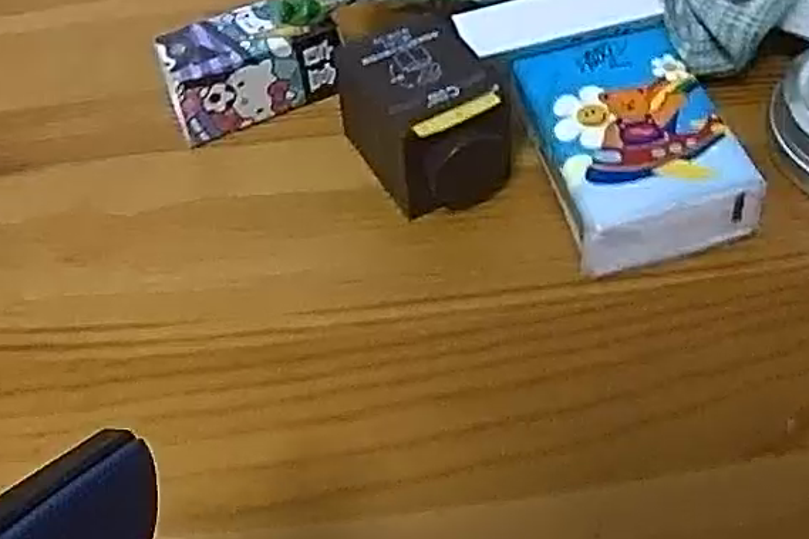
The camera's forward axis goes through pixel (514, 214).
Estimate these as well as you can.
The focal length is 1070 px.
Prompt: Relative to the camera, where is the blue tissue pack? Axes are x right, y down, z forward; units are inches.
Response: [1.4, -0.4, 10.3]

